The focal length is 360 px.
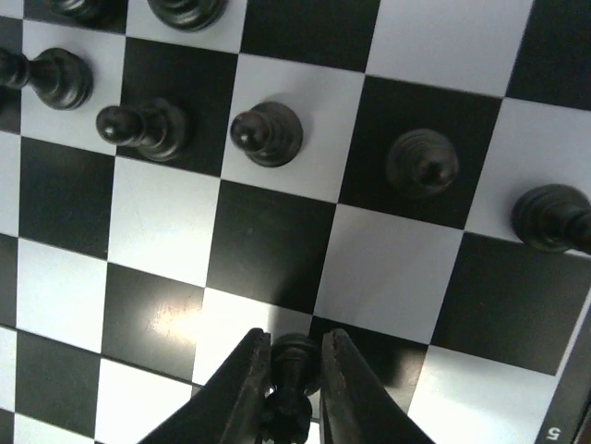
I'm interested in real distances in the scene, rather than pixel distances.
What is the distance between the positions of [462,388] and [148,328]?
0.091m

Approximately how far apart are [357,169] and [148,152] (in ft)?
0.176

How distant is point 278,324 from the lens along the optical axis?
101 mm

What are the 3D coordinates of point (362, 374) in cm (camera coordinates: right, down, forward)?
(1.3, 2.9, 6.7)

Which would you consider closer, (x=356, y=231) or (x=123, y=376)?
(x=356, y=231)

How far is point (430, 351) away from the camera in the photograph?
0.311 feet

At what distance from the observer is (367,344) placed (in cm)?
9.7

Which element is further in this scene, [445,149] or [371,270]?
[371,270]

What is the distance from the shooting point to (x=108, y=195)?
0.338 ft

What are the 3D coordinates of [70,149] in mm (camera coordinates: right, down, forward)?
(-64, -20, 103)

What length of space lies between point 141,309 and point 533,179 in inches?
4.34

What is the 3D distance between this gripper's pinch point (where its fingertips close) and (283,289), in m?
0.015

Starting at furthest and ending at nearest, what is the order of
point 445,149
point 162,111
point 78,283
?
point 78,283 > point 162,111 > point 445,149

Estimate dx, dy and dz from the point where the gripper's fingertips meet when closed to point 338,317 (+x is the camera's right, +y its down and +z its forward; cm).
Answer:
(1.0, -0.6, 0.2)

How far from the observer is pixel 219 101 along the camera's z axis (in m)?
0.092

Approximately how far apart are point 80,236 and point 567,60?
0.435ft

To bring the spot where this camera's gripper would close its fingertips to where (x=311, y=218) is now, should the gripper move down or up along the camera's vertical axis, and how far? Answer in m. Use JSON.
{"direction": "up", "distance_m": 0.033}

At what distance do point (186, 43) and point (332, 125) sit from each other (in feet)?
0.141

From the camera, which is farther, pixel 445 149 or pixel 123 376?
pixel 123 376

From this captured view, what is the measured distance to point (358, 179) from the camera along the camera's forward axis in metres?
0.090

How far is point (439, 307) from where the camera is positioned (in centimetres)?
9.2

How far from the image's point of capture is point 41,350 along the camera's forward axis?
0.388 ft

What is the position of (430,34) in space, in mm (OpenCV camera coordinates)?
(31, -42, 81)

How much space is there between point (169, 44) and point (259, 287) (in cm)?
6.8

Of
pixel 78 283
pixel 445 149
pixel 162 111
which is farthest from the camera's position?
pixel 78 283

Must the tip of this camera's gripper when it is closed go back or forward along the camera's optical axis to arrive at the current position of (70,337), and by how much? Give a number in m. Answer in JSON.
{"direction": "forward", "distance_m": 0.020}

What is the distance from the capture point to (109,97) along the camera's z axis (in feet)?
0.320
